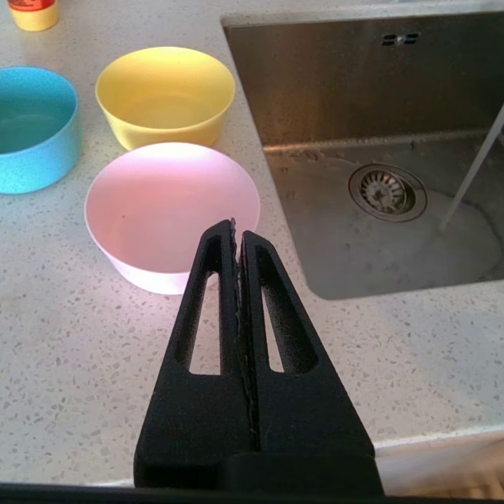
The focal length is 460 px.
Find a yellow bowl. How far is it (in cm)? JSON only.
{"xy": [164, 92], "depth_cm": 45.1}
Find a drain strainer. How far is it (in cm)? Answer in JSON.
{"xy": [388, 191], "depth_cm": 71.3}
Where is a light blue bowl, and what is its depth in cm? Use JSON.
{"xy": [5, 117], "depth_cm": 41.8}
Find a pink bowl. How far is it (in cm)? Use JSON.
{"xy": [170, 187], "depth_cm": 36.9}
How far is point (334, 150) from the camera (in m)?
0.76
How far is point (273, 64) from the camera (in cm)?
62.6
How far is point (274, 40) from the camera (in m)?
0.60
